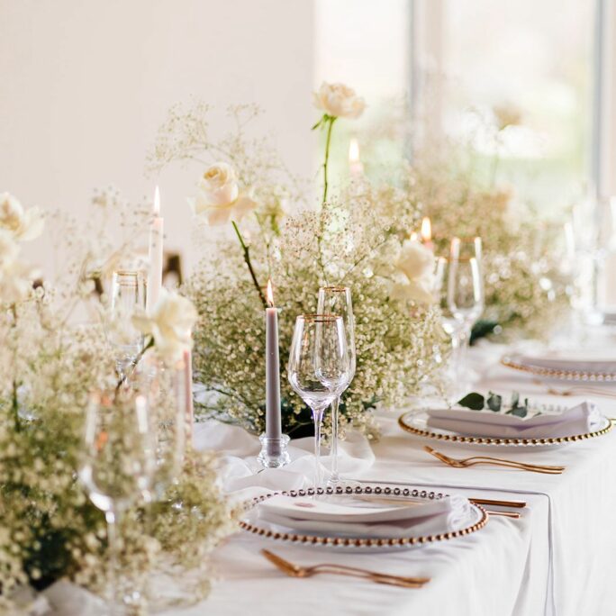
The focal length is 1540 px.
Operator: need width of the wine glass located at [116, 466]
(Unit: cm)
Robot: Around 7.6 cm
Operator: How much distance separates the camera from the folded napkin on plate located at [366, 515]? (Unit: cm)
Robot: Around 184.5 cm
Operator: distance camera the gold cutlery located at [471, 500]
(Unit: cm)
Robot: Around 205.4 cm
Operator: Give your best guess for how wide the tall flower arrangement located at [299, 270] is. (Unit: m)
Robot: Around 0.398 m
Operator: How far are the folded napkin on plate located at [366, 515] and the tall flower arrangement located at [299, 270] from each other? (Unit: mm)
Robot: Around 687 mm
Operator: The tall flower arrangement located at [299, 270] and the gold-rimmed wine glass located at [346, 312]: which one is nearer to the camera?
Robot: The gold-rimmed wine glass
